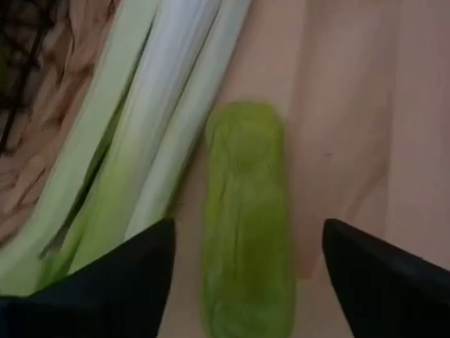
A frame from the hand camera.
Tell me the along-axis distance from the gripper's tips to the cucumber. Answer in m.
~0.038 m

